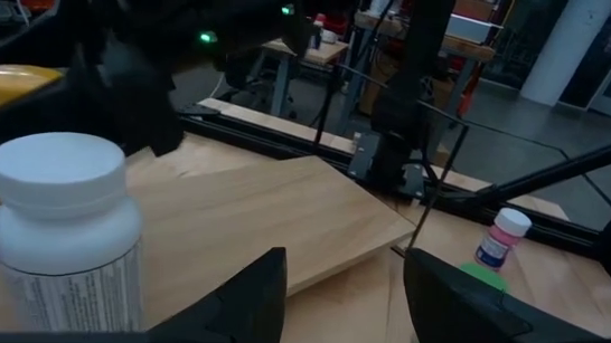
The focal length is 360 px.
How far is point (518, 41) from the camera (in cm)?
506.6
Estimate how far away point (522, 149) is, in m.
3.625
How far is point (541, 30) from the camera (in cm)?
492.0
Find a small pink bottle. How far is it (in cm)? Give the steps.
Pixel: (513, 224)
Edges: (489, 229), (512, 246)
Size in the image = sqrt((512 - 489)^2 + (246 - 229)^2) = 29 px
True size: about 3.4 cm
Depth = focal length * true size / size in the image = 360 * 3.4 / 29 = 42.2 cm
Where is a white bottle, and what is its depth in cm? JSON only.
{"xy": [65, 227], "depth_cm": 16.1}
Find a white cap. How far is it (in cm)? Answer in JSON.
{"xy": [58, 169], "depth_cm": 15.5}
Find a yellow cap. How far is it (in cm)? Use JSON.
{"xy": [6, 82], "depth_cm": 20.3}
